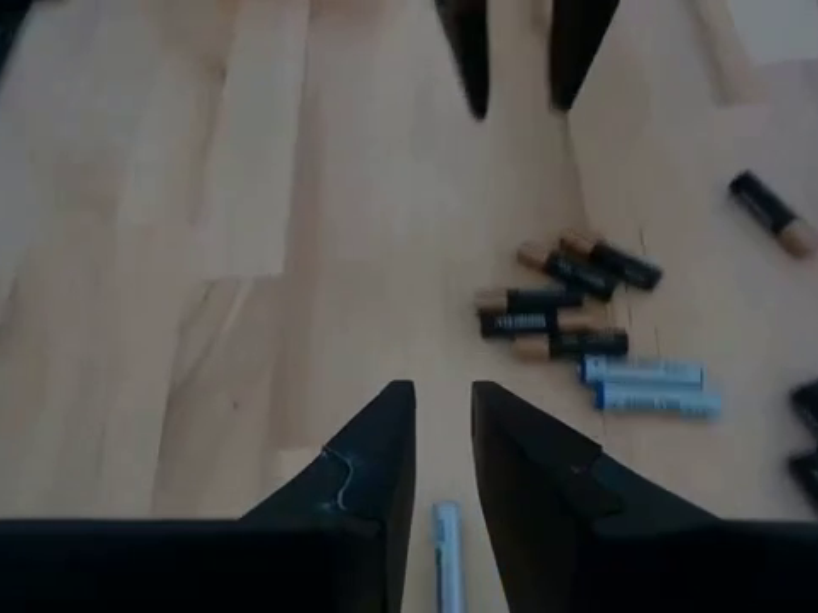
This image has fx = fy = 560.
gripper advance needed to reach the pale silvery-blue battery at (621, 399)	8.2 cm
